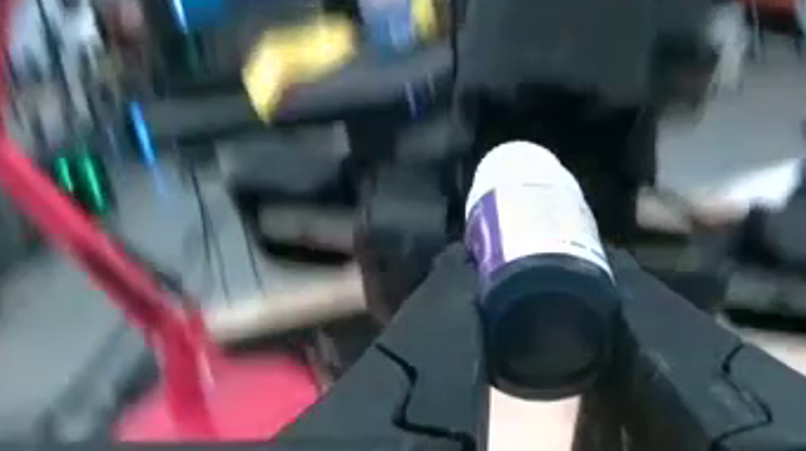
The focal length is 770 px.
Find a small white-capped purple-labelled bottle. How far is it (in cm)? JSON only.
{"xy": [535, 268], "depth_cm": 8.5}
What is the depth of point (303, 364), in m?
0.522
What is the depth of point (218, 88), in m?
1.083
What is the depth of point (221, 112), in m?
1.032
